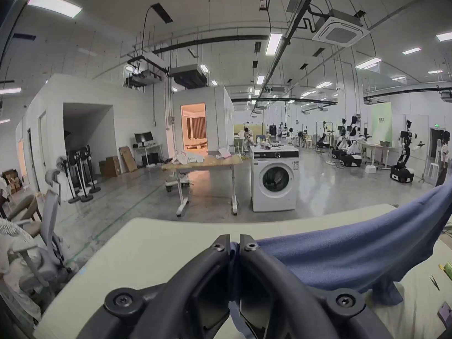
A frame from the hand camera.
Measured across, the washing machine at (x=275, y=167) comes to 0.6 meters.
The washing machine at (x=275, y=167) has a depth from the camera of 2.0 meters.
